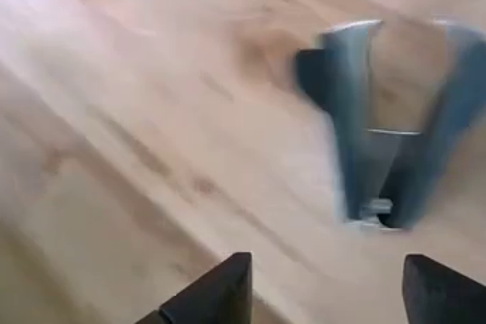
In the tool frame, the dark blue-grey staple remover at pixel (393, 159) is offset from the fingertips by 1.8 centimetres right, 2.3 centimetres up and 2.8 centimetres forward.
